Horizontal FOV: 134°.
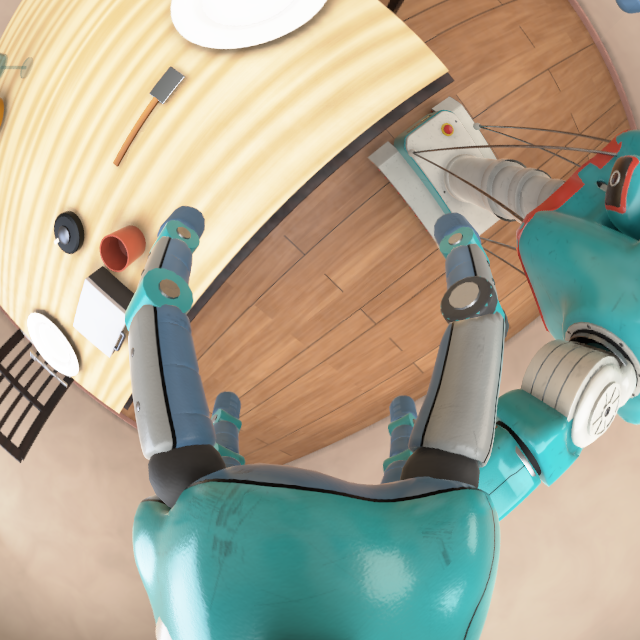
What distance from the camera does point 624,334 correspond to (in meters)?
0.14

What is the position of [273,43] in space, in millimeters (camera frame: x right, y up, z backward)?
(-65, 386, -240)

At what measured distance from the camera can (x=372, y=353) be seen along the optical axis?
1.53 m

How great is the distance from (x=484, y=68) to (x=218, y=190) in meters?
1.28

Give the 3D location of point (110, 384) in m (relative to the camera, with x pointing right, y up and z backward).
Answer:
(-0.619, -0.190, -0.630)

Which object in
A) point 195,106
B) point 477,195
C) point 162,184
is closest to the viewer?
point 195,106

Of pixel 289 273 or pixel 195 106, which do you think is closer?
pixel 195 106

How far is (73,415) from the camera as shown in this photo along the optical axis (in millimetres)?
1600

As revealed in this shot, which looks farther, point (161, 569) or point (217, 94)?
point (217, 94)

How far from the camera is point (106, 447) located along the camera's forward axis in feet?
5.59

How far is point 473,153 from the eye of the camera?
724 millimetres

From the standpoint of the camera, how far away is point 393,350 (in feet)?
4.97

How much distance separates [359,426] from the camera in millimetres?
1936

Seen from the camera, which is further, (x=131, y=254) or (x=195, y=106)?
(x=131, y=254)

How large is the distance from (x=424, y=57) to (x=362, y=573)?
1.595 feet

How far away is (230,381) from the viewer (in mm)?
1671

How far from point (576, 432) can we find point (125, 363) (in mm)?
841

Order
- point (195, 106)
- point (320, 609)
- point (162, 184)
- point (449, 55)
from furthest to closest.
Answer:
point (449, 55) → point (162, 184) → point (195, 106) → point (320, 609)

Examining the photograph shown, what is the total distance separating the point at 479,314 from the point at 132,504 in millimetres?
2716

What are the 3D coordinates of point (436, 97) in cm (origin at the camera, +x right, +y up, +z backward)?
(47.6, 90.9, -78.9)

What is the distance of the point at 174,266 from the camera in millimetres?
66

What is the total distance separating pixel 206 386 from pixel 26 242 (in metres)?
1.48

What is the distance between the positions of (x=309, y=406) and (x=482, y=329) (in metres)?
1.84
